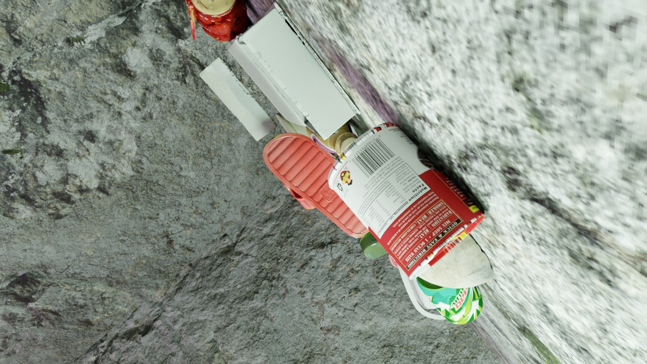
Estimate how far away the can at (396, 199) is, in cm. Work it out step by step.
Edge pixels: (349, 146), (451, 249)
Actual size parallel to the image plane: about 13.2 cm
Apparent size = sqrt((451 - 349)^2 + (249 - 146)^2) = 145 px
Focal length: about 460 px
Depth = focal length * actual size / apparent size = 460 * 13.2 / 145 = 41.9 cm
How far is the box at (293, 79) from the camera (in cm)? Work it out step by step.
Edge pixels: (252, 25), (335, 131)
Actual size parallel to the image plane: about 20.6 cm
Apparent size = sqrt((335 - 252)^2 + (131 - 25)^2) = 135 px
Depth = focal length * actual size / apparent size = 460 * 20.6 / 135 = 70.2 cm
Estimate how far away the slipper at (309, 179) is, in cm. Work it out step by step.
Edge pixels: (277, 135), (364, 235)
Actual size parallel to the image plane: about 24.4 cm
Apparent size = sqrt((364 - 277)^2 + (235 - 135)^2) = 133 px
Depth = focal length * actual size / apparent size = 460 * 24.4 / 133 = 84.4 cm
